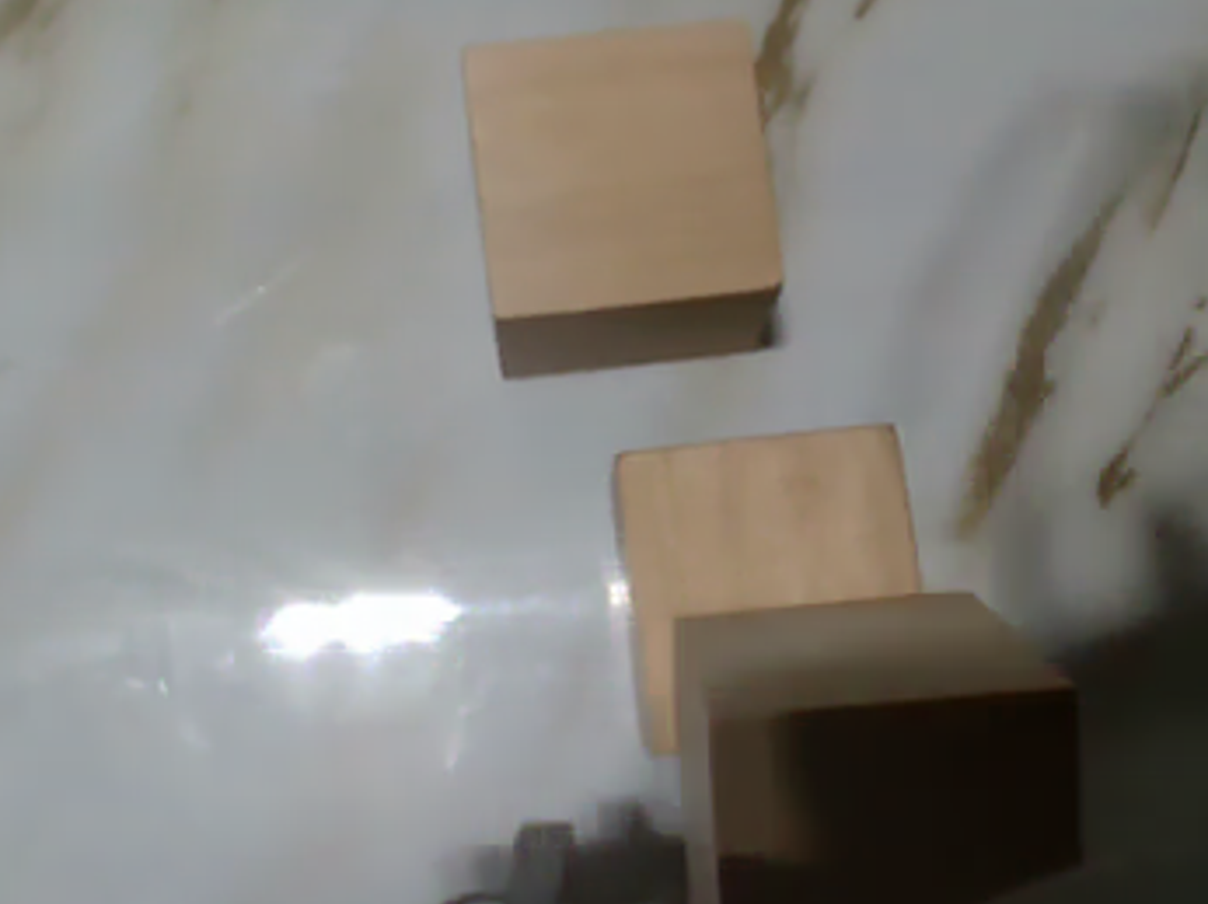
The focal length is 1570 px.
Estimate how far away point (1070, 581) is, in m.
0.311
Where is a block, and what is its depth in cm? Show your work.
Pixel: (633, 242)
Opposite edges: (483, 213), (771, 179)
Span in pixels = √((771 − 483)² + (213 − 179)²) = 290 px
Physical span ≈ 4.9 cm
Distance = focal length × physical span ÷ span in pixels = 1570 × 4.9 ÷ 290 = 26.5 cm
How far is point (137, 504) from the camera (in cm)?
30.5
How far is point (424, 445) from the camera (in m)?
0.309
